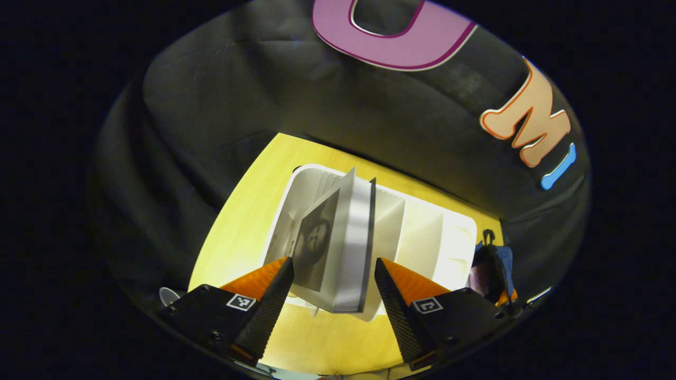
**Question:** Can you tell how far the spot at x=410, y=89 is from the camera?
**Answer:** 22.6cm.

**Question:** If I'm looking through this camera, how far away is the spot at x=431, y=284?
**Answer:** 8.8cm.

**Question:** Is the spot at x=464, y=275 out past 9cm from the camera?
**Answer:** Yes.

